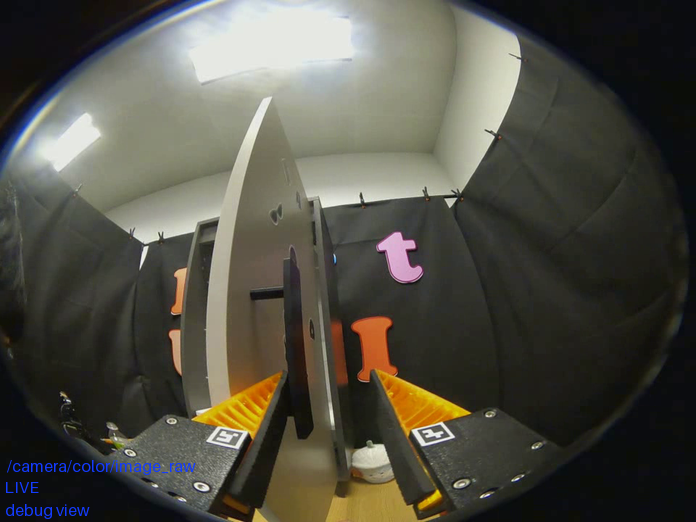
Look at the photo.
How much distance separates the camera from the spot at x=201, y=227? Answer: 29.9 in
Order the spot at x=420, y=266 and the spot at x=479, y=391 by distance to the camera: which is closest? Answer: the spot at x=479, y=391
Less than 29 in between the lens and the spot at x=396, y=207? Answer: nope
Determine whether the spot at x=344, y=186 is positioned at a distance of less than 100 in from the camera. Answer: yep
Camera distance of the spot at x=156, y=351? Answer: 32.9 in
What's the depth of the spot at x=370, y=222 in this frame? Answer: 47.7 in
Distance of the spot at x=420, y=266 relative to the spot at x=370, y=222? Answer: 14.8 in
